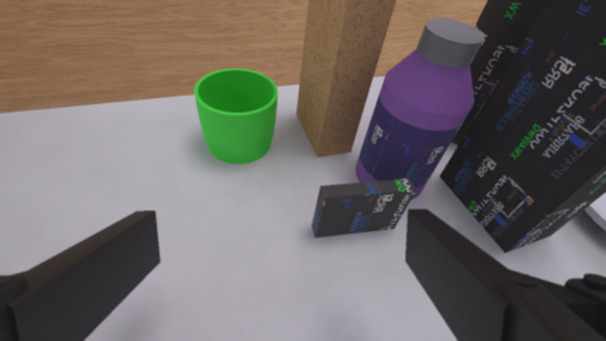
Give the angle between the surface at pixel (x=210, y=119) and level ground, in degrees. Approx. 89°.
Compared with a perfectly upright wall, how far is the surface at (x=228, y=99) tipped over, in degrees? Approx. 4°.
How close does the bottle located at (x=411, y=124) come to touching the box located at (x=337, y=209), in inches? Approx. 0.6 inches.
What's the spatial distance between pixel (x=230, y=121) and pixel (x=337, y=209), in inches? Approx. 3.5 inches.
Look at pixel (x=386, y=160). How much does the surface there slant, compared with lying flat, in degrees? Approx. 90°.
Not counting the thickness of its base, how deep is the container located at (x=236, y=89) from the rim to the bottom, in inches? Approx. 1.8 inches.
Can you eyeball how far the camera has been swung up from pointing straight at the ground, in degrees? Approx. 43°.
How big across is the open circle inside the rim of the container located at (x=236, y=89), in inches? Approx. 2.0 inches.
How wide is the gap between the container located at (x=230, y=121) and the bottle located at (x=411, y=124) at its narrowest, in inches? Approx. 2.6 inches.
